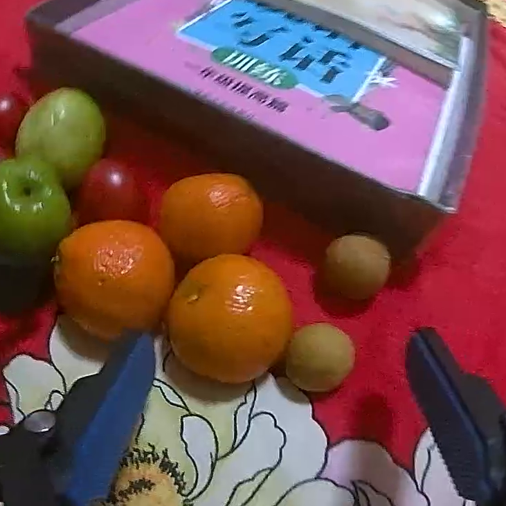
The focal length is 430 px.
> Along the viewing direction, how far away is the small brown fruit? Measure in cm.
12.9
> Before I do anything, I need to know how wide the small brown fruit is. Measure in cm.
2.2
